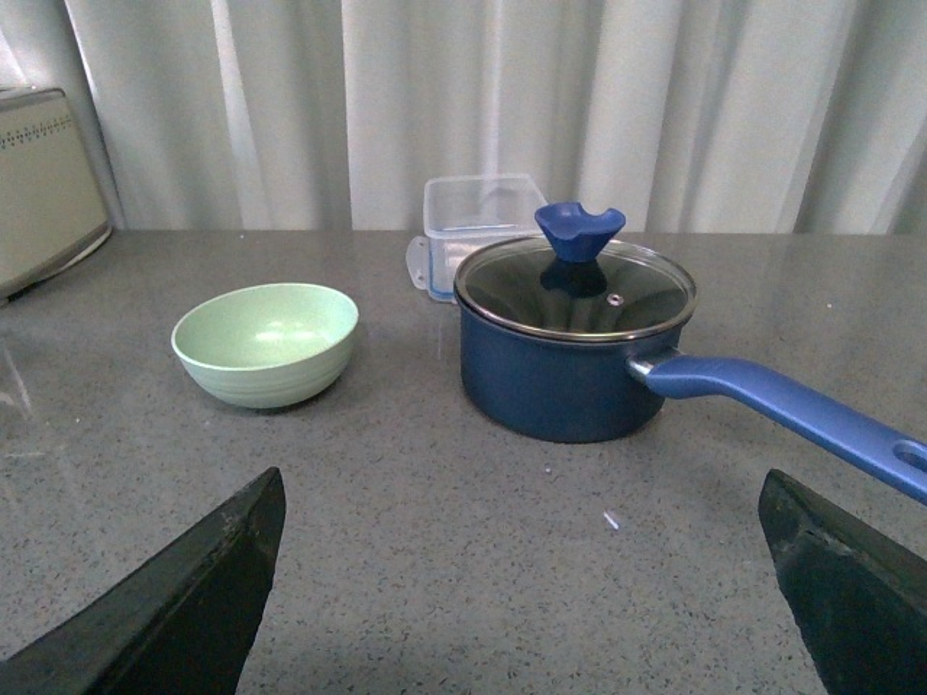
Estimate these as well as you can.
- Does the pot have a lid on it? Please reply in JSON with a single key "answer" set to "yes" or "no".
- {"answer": "yes"}
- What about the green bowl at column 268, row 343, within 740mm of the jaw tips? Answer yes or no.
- yes
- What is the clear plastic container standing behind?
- The clear plastic container is standing behind the blue saucepan.
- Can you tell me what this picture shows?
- A pale green bowl, a lidded blue saucepan and a clear plastic container sit on a speckled grey surface in front of a light curtain, with dark gripper fingers at the lower corners.
